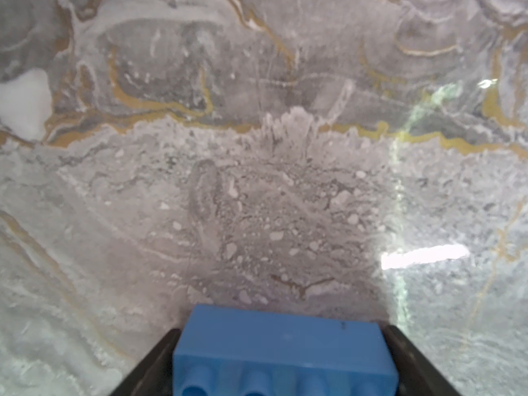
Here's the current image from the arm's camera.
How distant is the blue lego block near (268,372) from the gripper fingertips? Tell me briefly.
The fingertips are 2.1 centimetres from the blue lego block near (268,372).
